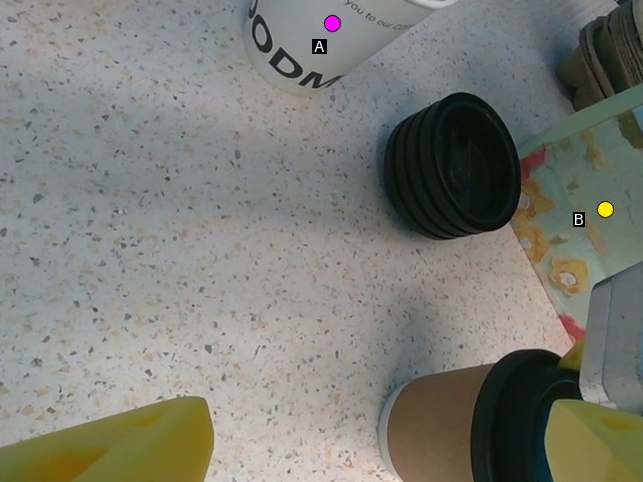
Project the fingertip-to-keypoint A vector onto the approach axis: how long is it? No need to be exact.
Roughly 175 millimeters ahead of the tips.
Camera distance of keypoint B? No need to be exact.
Maybe 331 millimeters.
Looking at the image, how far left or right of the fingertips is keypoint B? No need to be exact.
Roughly 166 millimeters right.
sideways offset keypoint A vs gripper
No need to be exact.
That's 24 millimeters left.
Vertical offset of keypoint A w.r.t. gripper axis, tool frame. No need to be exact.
74 millimeters up in the tool frame.
